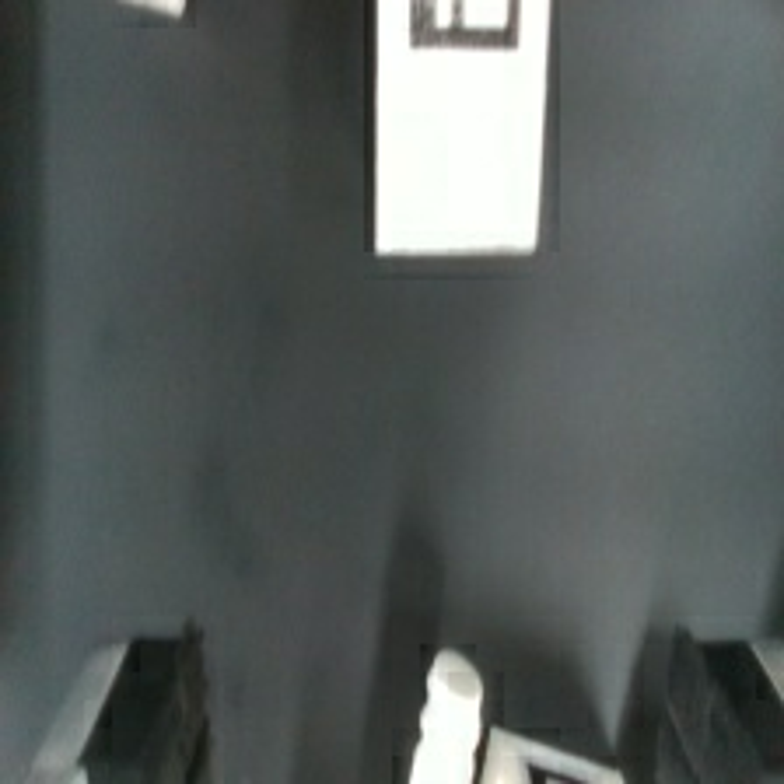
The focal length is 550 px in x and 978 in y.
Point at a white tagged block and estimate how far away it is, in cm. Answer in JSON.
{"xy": [460, 103], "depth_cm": 10.0}
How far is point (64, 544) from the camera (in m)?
0.142
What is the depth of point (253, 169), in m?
0.130
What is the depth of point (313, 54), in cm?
12.6
